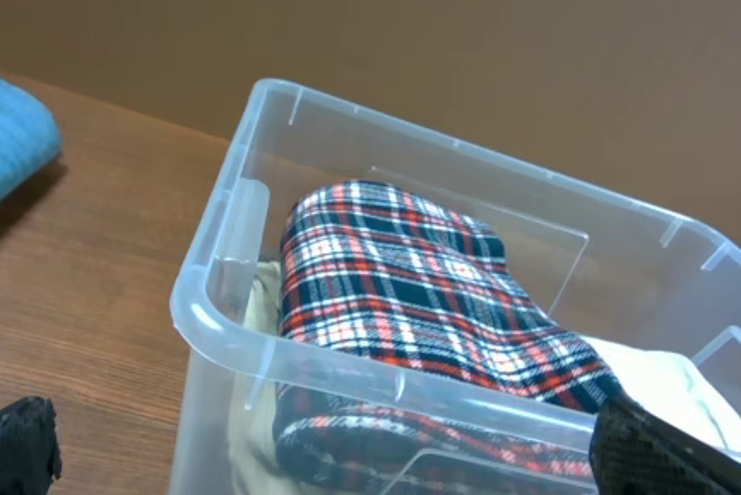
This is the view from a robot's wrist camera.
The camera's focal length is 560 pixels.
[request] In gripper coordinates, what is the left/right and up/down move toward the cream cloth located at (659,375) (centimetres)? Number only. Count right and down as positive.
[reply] +22.8, +18.6
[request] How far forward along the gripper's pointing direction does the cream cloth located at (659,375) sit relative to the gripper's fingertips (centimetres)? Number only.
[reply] 22.7
